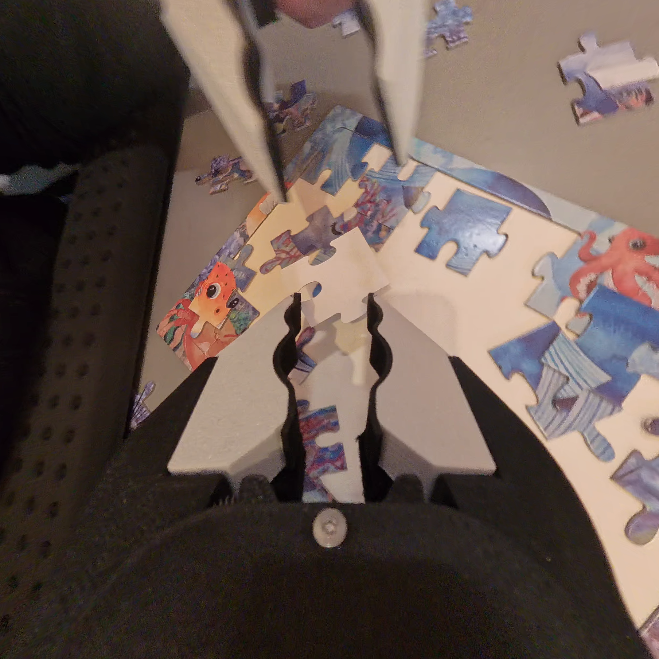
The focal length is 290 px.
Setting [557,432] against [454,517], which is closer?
[454,517]

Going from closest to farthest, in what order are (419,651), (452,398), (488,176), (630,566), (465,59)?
(419,651)
(452,398)
(630,566)
(488,176)
(465,59)

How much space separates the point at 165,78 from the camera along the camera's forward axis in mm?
246

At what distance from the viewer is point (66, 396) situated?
8.15 inches

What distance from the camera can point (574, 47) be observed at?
0.563 ft

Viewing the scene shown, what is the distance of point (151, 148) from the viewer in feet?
0.809

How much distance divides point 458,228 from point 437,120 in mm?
80

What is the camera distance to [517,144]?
16.9 cm

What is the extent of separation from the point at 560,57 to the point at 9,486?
451mm

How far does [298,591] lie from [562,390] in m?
0.146

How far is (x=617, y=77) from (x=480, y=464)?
23.3cm

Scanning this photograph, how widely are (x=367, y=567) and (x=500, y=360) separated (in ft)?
0.433

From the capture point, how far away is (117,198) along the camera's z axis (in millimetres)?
238

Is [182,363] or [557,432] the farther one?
[182,363]

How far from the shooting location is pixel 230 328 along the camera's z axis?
203 mm

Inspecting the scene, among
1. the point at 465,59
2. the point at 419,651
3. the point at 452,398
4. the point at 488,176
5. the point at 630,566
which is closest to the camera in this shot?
the point at 419,651

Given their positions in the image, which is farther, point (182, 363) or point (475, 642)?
point (182, 363)

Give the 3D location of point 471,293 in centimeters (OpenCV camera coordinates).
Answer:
(7.8, -2.0, 15.9)

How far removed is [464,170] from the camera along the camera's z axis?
6.91 inches

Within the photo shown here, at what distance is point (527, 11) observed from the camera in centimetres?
18.5

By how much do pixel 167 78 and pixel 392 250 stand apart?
0.250 m

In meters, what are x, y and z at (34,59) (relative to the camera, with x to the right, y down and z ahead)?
(-0.207, -0.190, 0.206)

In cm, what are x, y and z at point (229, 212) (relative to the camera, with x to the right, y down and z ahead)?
(-7.7, -9.1, 22.7)
